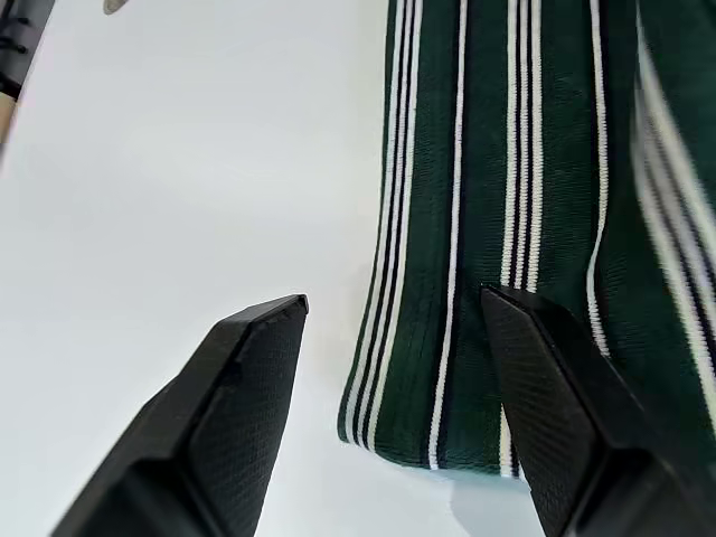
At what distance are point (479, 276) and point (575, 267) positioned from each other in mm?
26

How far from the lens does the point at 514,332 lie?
0.08 meters

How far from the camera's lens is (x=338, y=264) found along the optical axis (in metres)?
0.13

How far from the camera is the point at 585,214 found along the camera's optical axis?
100mm

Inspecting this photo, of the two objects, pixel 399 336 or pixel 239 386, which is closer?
pixel 239 386

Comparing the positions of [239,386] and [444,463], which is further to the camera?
[444,463]

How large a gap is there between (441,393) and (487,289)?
34mm

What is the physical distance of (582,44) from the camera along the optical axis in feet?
0.36

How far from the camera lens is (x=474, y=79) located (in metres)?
0.12

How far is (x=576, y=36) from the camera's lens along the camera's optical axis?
0.360 feet

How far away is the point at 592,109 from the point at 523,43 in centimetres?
3.5

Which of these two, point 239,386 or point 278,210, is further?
point 278,210

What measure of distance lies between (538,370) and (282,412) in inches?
2.34

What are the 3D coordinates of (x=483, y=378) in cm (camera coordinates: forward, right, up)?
(9.9, 3.4, -2.7)

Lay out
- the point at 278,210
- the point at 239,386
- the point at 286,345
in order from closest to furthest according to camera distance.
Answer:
the point at 239,386
the point at 286,345
the point at 278,210

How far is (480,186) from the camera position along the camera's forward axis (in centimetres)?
11.2

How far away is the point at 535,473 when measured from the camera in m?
0.07

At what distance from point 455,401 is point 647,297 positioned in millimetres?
55

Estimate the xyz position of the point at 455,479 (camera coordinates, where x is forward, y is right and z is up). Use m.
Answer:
(0.100, 0.026, -0.057)

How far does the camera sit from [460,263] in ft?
0.36

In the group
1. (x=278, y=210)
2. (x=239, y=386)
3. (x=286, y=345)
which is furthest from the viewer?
(x=278, y=210)

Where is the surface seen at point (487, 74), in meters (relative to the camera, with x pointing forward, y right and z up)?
(0.119, 0.042, 0.074)

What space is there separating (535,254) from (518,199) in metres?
0.02
